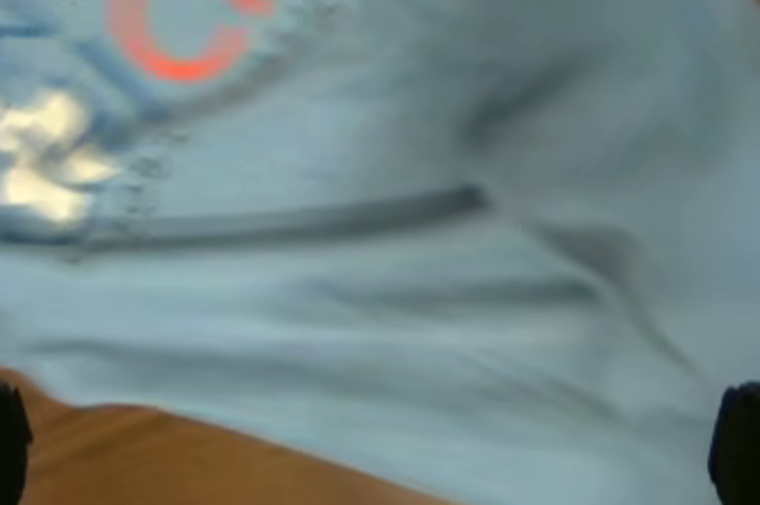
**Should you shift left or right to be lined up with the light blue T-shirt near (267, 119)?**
left

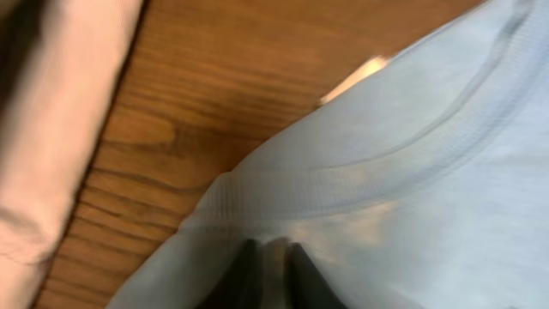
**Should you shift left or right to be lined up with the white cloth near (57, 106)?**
left

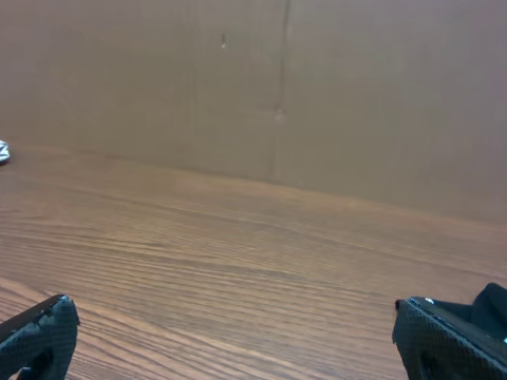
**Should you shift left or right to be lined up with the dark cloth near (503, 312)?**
right

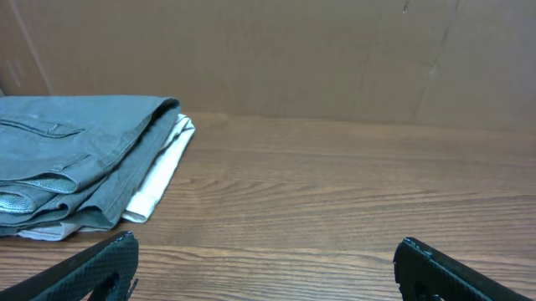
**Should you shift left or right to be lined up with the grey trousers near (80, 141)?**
left

